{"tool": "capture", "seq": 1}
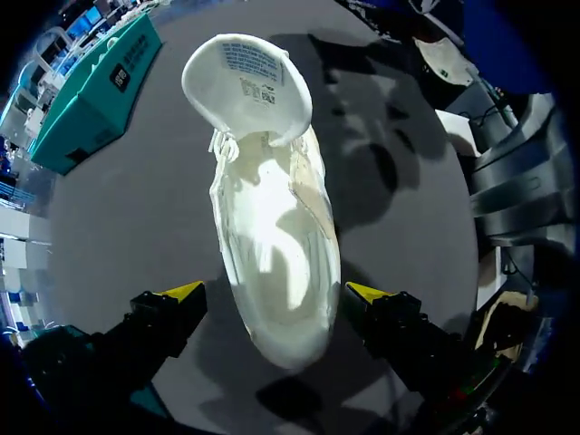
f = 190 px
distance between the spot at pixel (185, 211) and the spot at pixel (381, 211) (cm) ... 24.6
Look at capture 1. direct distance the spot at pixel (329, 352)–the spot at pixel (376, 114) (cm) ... 34.4
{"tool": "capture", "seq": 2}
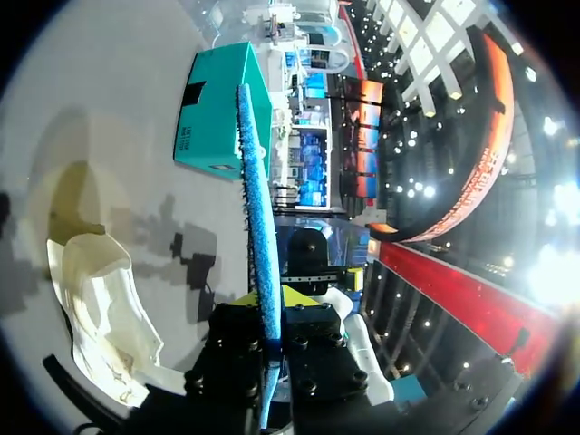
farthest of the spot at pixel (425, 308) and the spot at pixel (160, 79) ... spot at pixel (425, 308)
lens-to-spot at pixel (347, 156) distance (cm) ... 671.1
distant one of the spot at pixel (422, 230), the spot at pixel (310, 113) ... spot at pixel (310, 113)
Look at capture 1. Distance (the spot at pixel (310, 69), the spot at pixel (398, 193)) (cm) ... 24.9
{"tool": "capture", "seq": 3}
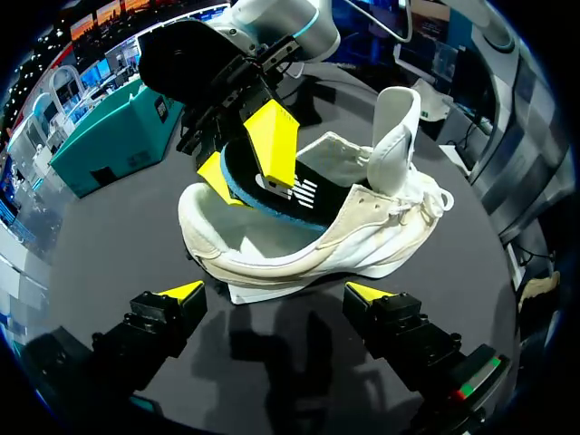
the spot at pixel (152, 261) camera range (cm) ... 20.1
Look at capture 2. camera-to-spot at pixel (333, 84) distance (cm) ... 602.2
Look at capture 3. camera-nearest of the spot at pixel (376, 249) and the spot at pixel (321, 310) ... spot at pixel (376, 249)
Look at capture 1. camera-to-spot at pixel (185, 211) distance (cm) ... 21.9
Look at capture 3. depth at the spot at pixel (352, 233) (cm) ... 11.8
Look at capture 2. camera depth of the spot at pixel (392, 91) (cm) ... 515.9
